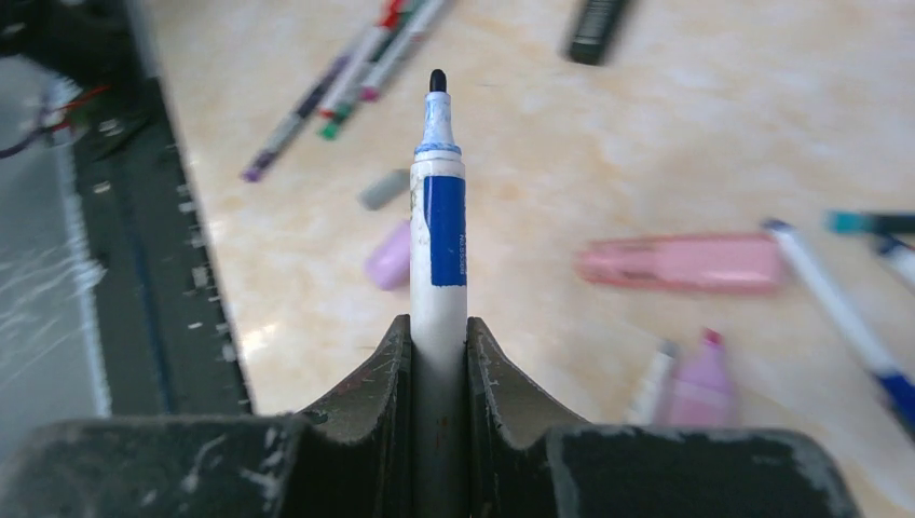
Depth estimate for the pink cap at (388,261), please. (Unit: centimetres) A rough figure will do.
26 centimetres

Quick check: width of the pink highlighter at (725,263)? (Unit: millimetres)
24 millimetres

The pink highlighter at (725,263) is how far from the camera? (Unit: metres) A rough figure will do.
0.20 metres

